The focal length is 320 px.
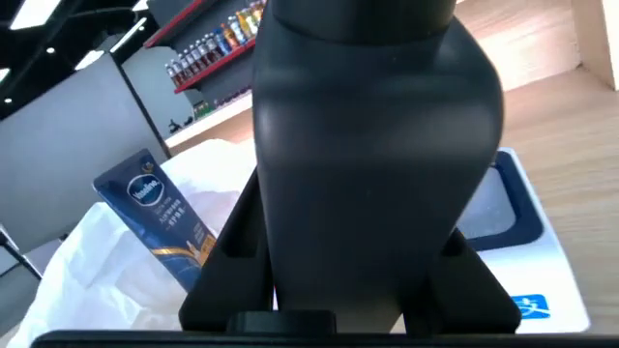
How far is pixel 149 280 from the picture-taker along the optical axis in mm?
364

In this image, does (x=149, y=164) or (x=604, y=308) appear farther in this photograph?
(x=149, y=164)

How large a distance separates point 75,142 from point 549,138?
83.6 centimetres

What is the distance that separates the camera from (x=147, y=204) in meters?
0.29

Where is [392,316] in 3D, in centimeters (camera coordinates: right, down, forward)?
(2.3, 4.1, 8.9)

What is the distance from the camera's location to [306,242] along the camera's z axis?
0.06 meters

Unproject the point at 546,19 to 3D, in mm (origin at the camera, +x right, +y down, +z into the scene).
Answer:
(299, -194, 393)

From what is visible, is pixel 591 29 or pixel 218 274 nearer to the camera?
pixel 218 274

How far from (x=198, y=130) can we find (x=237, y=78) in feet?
5.73

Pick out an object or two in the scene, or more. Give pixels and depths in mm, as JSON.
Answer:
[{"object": "scanner", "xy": [522, 262], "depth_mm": 162}, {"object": "black bottle", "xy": [373, 145], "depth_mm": 46}, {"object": "tube", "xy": [160, 227], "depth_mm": 289}]

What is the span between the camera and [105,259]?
0.33 metres

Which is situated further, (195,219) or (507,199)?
(195,219)

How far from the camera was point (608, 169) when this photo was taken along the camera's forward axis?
258mm

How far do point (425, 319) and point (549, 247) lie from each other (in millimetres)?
126

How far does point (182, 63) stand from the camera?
7.128ft

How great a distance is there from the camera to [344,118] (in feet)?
0.15

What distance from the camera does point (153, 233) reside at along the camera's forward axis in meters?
0.28

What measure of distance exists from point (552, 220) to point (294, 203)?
273 mm
